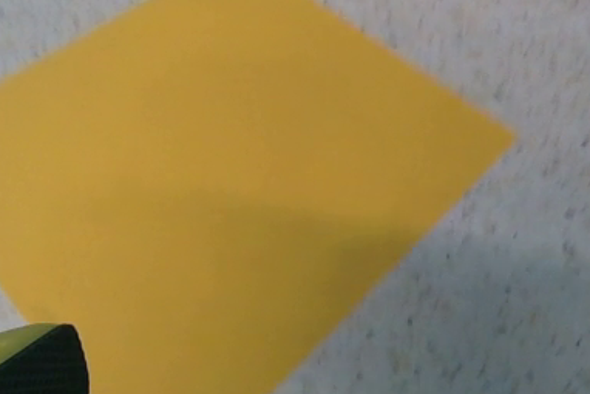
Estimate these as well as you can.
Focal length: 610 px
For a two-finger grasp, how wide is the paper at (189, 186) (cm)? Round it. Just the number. 19
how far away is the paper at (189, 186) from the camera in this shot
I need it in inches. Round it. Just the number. 10
